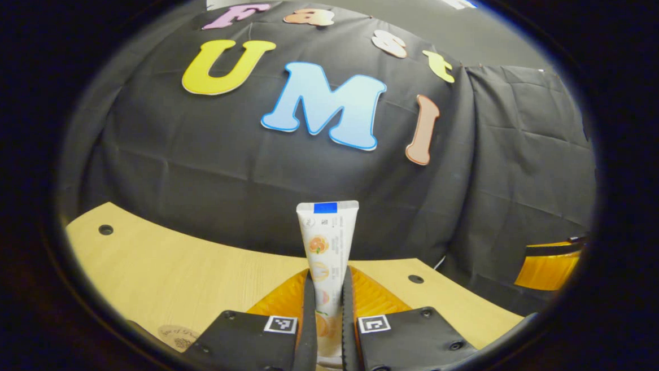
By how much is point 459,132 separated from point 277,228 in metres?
1.057

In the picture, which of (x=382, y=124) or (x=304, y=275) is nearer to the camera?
(x=304, y=275)

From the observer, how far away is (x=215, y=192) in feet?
1.740

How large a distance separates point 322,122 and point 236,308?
2.115 ft

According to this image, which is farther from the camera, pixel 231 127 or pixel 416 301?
pixel 231 127

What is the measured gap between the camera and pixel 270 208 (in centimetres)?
58.6

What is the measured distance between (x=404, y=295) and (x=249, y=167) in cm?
64.7

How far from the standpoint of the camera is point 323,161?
0.616 metres

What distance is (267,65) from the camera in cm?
52.0

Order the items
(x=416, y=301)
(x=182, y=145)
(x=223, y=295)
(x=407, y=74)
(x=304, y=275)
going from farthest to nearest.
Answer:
(x=407, y=74) → (x=182, y=145) → (x=416, y=301) → (x=223, y=295) → (x=304, y=275)

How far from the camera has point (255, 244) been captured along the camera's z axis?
582mm

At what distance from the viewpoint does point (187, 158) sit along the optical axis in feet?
1.602

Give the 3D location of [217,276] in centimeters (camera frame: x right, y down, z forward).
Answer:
(-24.8, 22.8, 29.2)

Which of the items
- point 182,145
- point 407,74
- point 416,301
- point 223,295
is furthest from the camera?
point 407,74

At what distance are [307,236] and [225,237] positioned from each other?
60.7 centimetres

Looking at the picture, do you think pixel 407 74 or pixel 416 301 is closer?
pixel 416 301

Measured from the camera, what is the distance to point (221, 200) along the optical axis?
539 millimetres

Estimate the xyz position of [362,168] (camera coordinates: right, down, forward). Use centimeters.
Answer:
(12.0, -7.1, 65.4)

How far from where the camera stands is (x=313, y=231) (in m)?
0.099

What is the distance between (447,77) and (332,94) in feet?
2.675

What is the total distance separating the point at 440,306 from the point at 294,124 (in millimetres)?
792

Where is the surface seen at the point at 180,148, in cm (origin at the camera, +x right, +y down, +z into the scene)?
(-53.6, -15.4, 47.6)

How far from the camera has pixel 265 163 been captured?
1.862 feet
